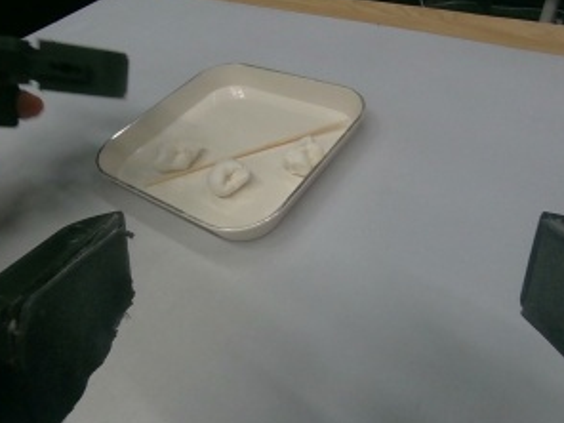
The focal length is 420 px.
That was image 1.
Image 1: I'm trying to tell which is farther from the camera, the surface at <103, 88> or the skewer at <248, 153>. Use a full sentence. Comparing how far the surface at <103, 88> and the skewer at <248, 153> are from the camera, the farther is the skewer at <248, 153>.
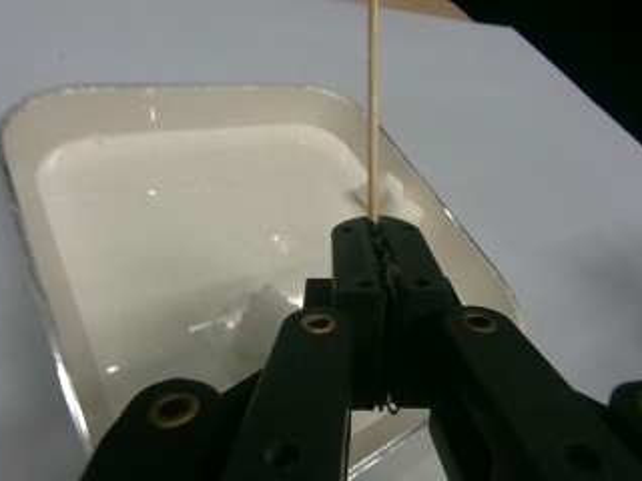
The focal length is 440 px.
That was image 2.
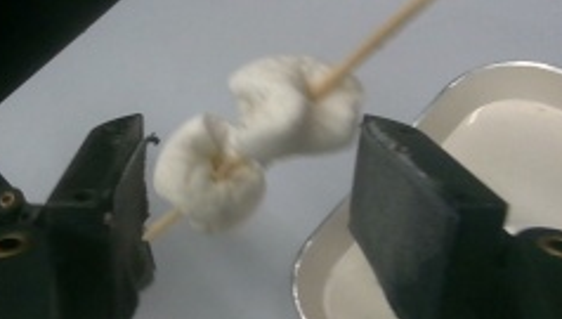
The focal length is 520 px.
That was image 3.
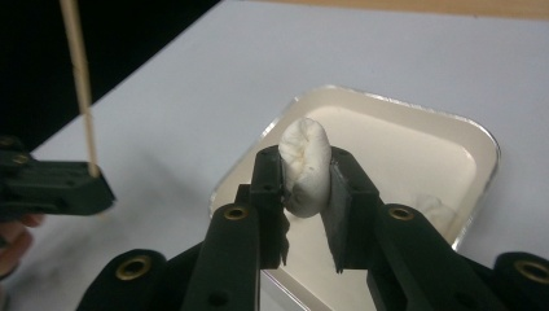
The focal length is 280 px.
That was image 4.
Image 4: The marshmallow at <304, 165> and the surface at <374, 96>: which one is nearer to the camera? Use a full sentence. When the marshmallow at <304, 165> and the surface at <374, 96> are compared by distance to the camera, the closer is the marshmallow at <304, 165>.
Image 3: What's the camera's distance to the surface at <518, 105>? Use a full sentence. From where the picture was taken, the surface at <518, 105> is about 24.6 centimetres away.
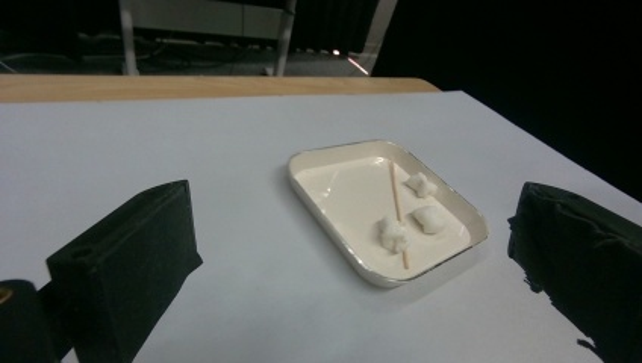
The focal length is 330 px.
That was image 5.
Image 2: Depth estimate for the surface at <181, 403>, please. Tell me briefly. The surface at <181, 403> sits 6.0 centimetres from the camera.
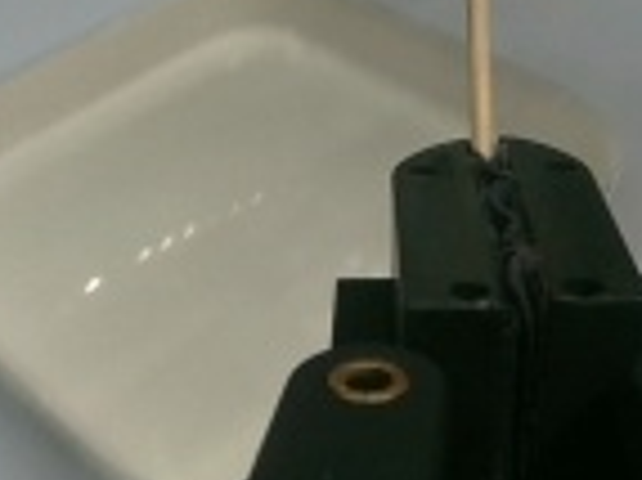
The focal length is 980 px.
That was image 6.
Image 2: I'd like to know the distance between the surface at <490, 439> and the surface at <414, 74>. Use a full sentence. The surface at <490, 439> and the surface at <414, 74> are 29.2 centimetres apart.
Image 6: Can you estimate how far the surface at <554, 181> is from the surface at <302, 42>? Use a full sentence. Going straight from the surface at <302, 42> to the surface at <554, 181> covers 21.7 centimetres.
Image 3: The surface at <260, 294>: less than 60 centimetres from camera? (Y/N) Y.
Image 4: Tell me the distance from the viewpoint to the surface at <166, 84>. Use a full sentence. The surface at <166, 84> lies at roughly 38.3 centimetres from the camera.
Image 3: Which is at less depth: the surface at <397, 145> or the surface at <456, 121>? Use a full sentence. Out of the surface at <397, 145> and the surface at <456, 121>, closest to the camera is the surface at <397, 145>.
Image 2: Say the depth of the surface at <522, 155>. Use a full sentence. The range from the camera to the surface at <522, 155> is 29.1 centimetres.
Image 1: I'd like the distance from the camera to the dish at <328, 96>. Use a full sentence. From the lens, the dish at <328, 96> is about 30.4 centimetres away.
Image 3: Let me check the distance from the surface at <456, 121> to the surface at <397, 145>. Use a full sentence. The distance separating the surface at <456, 121> and the surface at <397, 145> is roughly 16.9 centimetres.
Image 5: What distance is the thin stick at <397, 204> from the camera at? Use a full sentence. The estimated depth of the thin stick at <397, 204> from the camera is 31.4 centimetres.
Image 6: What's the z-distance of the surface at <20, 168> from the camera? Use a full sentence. From where the picture was taken, the surface at <20, 168> is about 27.3 centimetres away.
